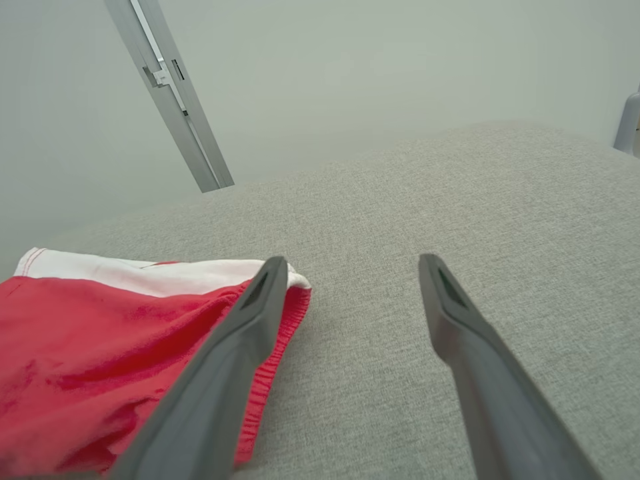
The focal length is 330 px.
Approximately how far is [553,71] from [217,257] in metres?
0.80

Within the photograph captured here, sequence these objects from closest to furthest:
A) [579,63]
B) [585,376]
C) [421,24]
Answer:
[585,376]
[421,24]
[579,63]

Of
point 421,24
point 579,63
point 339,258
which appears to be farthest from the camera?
point 579,63

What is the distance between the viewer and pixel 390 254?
0.24m

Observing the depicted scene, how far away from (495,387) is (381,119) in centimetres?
69.5

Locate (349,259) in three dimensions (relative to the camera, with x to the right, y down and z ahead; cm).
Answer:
(2.2, 1.5, 24.7)

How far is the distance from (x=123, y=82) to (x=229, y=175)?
0.817 ft

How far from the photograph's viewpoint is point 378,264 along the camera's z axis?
0.774 ft

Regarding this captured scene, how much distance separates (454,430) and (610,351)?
93mm

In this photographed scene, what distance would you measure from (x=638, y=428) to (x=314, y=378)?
152 mm

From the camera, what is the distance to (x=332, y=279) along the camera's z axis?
234mm

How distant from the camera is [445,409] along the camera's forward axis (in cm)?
15.4

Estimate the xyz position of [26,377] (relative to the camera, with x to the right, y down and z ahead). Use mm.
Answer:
(-172, 80, 194)

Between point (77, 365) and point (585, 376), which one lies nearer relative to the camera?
point (585, 376)

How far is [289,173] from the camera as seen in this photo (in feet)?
1.38

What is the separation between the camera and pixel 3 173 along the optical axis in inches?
26.40

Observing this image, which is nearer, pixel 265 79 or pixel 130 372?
pixel 130 372

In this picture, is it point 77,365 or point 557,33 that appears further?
point 557,33

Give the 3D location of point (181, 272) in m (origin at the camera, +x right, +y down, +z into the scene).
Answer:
(-0.092, 0.022, 0.224)

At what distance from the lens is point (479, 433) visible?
6.3 cm

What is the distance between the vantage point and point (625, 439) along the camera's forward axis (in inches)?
5.05

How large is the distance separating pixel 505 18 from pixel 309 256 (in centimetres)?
67.2

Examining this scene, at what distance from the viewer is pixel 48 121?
627 millimetres
